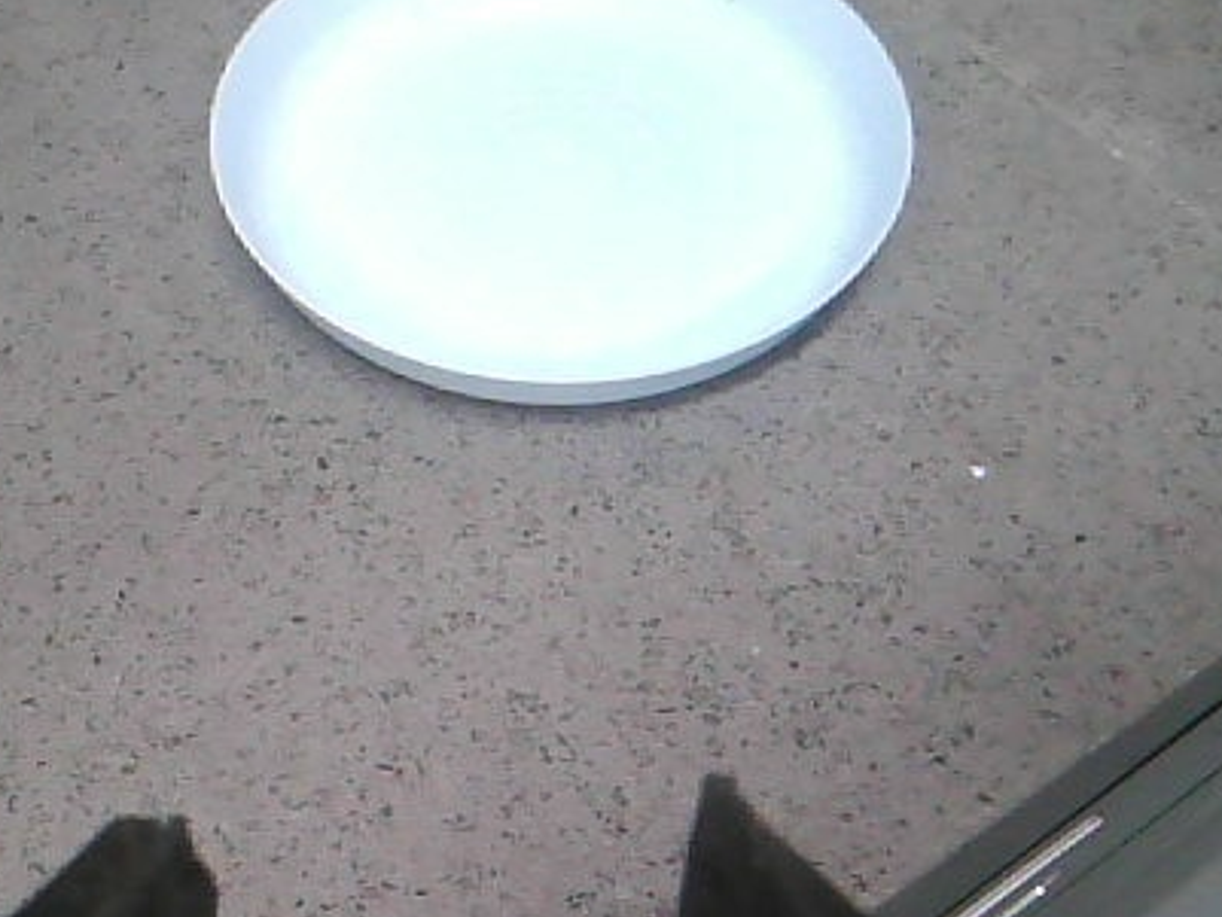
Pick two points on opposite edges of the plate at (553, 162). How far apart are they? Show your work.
Real span ≈ 18.1 cm
Opposite edges: (211, 162), (909, 162)
Apparent span = 909 - 211 = 698 px
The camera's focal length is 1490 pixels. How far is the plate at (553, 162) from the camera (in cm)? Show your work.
Distance = focal length × real span / apparent span = 1490 × 18.1 / 698 = 38.6 cm
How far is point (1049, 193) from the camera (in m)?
0.405
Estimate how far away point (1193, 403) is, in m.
0.365
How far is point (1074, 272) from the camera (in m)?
0.389
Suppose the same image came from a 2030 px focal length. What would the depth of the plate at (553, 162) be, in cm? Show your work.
Distance = focal length × real span / apparent span = 2030 × 18.1 / 698 = 52.6 cm
